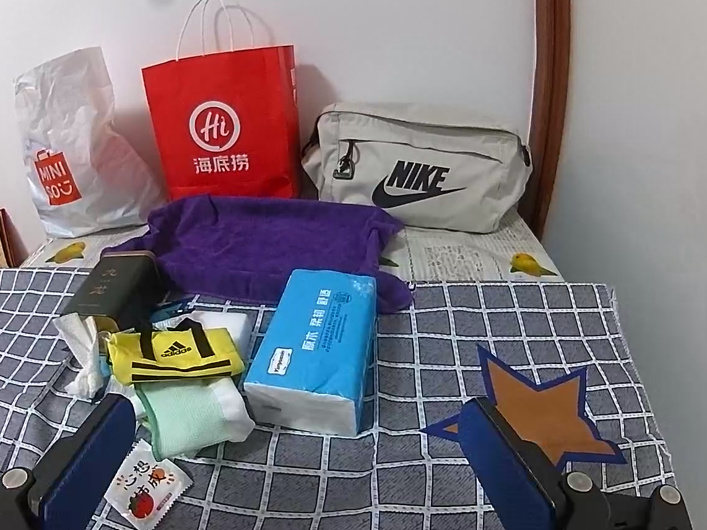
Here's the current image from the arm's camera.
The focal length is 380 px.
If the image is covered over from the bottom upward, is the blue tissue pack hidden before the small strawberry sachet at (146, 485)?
no

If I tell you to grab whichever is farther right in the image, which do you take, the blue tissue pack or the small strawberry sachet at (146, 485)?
the blue tissue pack

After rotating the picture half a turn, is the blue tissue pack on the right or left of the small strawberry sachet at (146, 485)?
left

